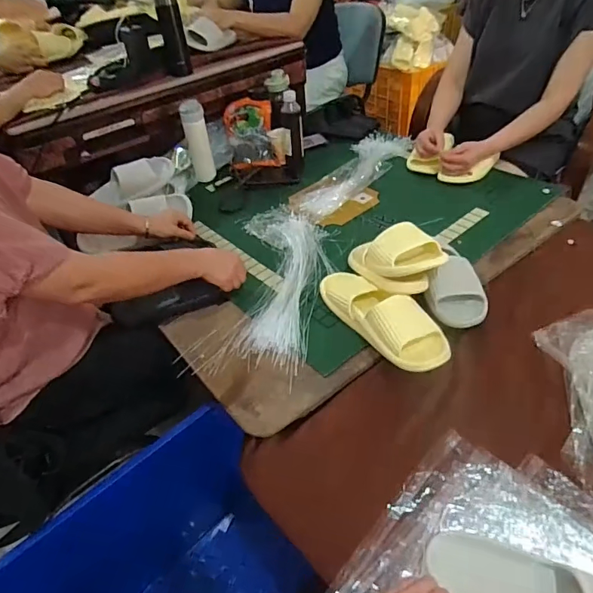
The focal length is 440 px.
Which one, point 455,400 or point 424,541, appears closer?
point 424,541

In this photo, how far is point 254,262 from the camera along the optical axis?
1051 mm

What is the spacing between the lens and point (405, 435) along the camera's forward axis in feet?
2.179

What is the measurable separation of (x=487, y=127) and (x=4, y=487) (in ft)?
5.011

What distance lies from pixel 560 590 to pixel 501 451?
7.15 inches

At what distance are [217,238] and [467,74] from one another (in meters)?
0.953

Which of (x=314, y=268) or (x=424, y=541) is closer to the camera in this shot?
(x=424, y=541)

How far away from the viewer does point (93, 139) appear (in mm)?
1293

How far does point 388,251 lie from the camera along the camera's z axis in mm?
781

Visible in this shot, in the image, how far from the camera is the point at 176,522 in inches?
38.86

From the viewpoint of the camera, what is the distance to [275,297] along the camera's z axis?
35.90 inches

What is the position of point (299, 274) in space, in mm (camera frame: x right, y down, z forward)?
(6, -47, 959)

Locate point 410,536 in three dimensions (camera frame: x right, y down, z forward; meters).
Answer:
(0.147, 0.310, 0.563)

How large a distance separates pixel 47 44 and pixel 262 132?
938 mm

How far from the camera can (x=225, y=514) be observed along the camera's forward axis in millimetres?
1082

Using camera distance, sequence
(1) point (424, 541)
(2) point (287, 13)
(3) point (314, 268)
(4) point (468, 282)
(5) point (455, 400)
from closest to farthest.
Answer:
(1) point (424, 541)
(5) point (455, 400)
(4) point (468, 282)
(3) point (314, 268)
(2) point (287, 13)

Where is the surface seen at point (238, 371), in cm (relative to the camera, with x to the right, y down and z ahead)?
(-10.4, 13.4, 78.0)

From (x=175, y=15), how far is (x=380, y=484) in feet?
4.326

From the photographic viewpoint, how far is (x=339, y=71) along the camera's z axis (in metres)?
1.985

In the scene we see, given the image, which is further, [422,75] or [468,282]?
[422,75]

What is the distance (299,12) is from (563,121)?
1.012m

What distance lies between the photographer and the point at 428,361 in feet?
2.276

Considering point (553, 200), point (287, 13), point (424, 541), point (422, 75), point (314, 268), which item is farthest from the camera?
point (422, 75)
